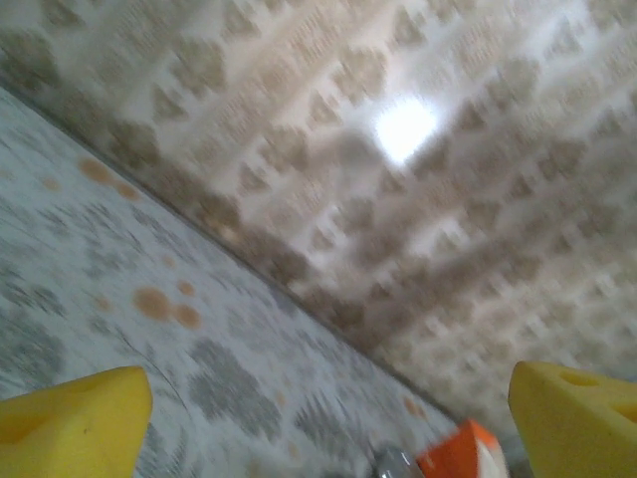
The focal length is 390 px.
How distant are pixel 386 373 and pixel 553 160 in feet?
1.452

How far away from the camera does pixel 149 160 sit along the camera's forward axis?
0.519 meters

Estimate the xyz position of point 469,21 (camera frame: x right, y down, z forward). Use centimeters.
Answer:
(17.5, -25.9, 45.6)

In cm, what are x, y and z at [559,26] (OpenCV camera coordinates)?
(28.6, -25.7, 46.2)

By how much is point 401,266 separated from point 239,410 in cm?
34.8

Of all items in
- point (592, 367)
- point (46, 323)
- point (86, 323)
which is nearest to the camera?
point (46, 323)

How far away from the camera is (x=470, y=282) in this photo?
2.164ft

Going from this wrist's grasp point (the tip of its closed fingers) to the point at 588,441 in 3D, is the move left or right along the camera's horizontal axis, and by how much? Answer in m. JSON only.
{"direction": "right", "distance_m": 0.045}

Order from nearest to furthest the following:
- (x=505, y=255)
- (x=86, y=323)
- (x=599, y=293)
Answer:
(x=86, y=323) → (x=505, y=255) → (x=599, y=293)

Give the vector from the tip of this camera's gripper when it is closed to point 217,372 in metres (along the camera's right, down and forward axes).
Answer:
(-0.110, 0.104, 0.306)

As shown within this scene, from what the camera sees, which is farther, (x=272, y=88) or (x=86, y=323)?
(x=272, y=88)

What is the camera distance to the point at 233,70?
0.468 metres

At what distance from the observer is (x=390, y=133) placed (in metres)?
0.520

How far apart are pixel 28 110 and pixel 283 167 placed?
29.8cm

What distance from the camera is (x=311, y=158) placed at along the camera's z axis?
531 mm

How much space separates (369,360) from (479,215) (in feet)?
1.017

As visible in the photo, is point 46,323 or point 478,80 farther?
point 478,80

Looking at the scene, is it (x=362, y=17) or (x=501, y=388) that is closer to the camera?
(x=362, y=17)

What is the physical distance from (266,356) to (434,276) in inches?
12.57

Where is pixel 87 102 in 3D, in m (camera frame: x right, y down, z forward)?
(-0.291, -0.171, 0.476)

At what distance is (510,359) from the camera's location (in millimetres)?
769

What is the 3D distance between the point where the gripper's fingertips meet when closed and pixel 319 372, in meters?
0.476

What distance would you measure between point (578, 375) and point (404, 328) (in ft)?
2.119

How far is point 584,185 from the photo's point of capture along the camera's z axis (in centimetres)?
57.4

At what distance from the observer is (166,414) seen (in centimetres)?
32.9

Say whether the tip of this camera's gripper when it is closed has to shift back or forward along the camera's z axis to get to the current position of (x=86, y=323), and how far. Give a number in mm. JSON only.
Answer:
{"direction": "forward", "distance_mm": 231}

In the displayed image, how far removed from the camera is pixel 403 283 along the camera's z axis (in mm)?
652
